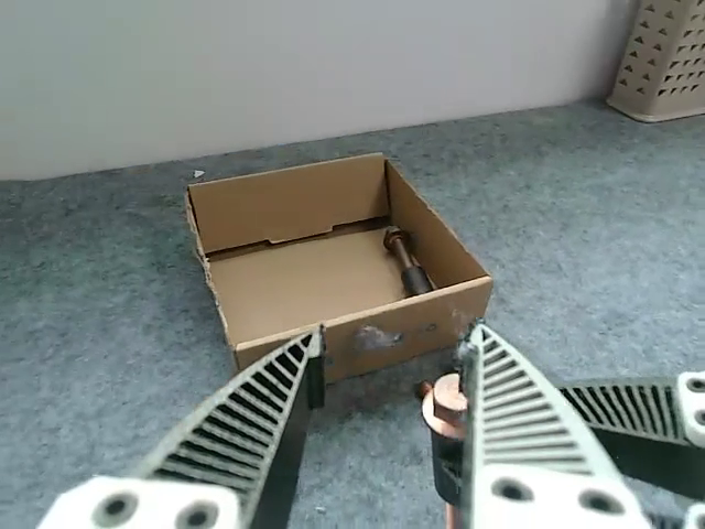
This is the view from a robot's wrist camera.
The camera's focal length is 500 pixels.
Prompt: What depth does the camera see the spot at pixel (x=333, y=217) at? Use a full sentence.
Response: The camera is separated from the spot at pixel (x=333, y=217) by 38.6 centimeters.

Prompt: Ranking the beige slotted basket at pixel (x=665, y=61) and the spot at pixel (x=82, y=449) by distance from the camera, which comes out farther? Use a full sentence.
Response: Looking at the beige slotted basket at pixel (x=665, y=61) and the spot at pixel (x=82, y=449), the one further back is the beige slotted basket at pixel (x=665, y=61).

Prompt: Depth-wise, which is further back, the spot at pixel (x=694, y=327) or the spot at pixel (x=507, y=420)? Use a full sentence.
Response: Of the spot at pixel (x=694, y=327) and the spot at pixel (x=507, y=420), the one farther from the camera is the spot at pixel (x=694, y=327).

